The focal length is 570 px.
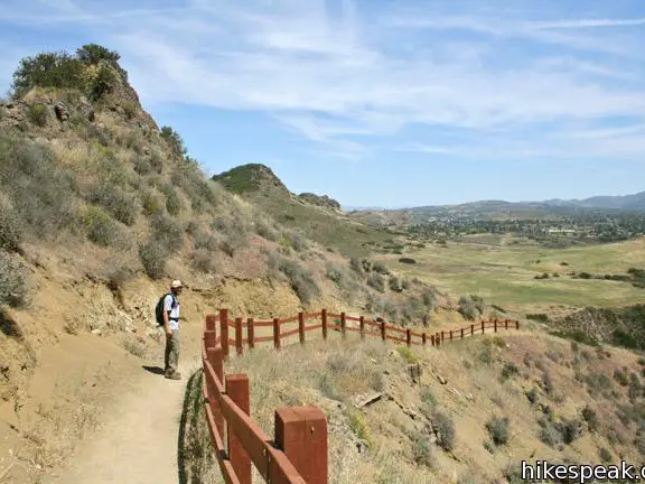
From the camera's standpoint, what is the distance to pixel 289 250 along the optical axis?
96.1 ft

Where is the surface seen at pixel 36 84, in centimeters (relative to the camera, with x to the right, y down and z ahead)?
(-1404, -772, 2786)

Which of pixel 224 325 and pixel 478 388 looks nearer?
pixel 224 325

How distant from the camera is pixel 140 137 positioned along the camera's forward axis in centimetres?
2796

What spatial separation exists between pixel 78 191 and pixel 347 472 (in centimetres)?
1528

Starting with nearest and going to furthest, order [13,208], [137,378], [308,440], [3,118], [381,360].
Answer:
[308,440] < [137,378] < [13,208] < [381,360] < [3,118]

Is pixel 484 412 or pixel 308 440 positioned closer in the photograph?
pixel 308 440

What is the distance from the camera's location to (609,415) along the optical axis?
92.8 feet

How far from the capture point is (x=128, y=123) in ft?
97.2

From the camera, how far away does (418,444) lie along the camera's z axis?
44.9 feet

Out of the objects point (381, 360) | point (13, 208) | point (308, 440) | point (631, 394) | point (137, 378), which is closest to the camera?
point (308, 440)

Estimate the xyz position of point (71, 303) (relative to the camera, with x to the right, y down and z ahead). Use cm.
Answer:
(-597, 145, 1348)

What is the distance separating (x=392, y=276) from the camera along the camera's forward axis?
4037 cm

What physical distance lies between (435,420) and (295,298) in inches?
388

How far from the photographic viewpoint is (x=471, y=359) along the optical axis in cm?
2754

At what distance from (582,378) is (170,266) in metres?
24.1

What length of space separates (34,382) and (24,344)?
0.90 meters

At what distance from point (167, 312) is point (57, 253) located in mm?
4501

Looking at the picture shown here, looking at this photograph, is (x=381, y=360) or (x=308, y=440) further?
(x=381, y=360)

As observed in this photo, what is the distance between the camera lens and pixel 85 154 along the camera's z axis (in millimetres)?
21918

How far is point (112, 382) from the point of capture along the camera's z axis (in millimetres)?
11103

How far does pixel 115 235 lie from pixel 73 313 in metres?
5.41

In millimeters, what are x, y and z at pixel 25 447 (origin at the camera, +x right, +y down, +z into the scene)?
(-3856, 2666, 7367)
